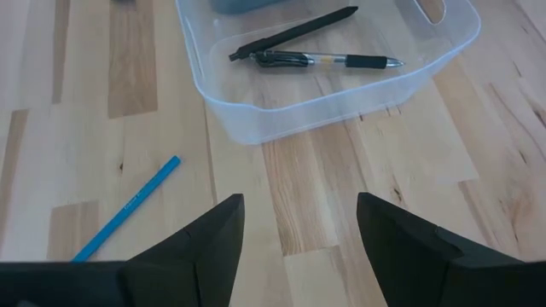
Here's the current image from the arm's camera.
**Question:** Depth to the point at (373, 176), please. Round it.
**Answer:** About 0.23 m

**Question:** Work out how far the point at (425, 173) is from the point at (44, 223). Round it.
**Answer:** About 0.31 m

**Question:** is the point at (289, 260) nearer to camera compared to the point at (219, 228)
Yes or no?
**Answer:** No

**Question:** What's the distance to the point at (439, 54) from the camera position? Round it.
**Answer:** About 0.28 m

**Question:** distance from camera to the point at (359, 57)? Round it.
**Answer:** About 0.26 m

